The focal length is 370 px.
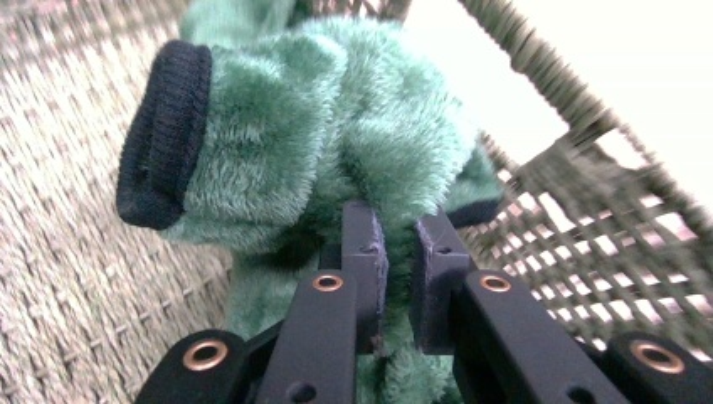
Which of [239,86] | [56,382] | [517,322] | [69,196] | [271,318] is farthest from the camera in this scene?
[69,196]

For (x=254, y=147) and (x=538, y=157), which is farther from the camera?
(x=538, y=157)

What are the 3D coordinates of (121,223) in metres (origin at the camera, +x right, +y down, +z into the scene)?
(-0.118, 0.010, 0.182)

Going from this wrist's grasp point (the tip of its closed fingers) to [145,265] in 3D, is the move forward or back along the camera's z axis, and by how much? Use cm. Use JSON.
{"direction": "forward", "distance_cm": 6.4}

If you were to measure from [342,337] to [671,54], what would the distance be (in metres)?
0.389

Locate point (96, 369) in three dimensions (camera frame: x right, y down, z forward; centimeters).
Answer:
(-11.4, 7.3, 15.9)

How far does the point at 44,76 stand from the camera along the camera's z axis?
0.663ft

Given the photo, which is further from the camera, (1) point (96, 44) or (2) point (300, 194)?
(1) point (96, 44)

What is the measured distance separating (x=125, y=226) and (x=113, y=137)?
52mm

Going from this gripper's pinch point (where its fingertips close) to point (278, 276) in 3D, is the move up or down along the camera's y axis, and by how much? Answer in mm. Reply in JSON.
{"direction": "down", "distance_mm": 19}

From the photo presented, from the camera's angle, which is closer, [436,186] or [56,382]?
[436,186]

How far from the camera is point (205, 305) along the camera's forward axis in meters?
0.176

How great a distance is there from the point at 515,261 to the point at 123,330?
19.0 centimetres

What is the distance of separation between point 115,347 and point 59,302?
0.034 metres

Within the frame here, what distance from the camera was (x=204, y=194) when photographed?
98mm

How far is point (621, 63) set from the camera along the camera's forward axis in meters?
0.288

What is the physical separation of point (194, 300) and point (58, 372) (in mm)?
60

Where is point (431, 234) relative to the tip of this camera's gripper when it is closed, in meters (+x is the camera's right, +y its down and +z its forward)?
(0.008, 0.000, -0.029)

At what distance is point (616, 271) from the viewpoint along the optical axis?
135mm

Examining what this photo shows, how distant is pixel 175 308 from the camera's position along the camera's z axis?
173 millimetres

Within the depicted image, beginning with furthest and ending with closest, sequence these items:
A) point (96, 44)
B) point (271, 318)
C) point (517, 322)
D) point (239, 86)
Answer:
point (96, 44) → point (271, 318) → point (239, 86) → point (517, 322)

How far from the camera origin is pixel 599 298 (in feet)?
0.486

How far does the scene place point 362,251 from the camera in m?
0.081

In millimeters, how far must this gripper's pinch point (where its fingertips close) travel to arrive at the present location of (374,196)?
16

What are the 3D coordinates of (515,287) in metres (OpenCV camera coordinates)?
(0.031, 0.017, 0.071)

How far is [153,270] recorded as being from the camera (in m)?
0.177

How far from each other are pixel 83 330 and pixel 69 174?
0.262ft
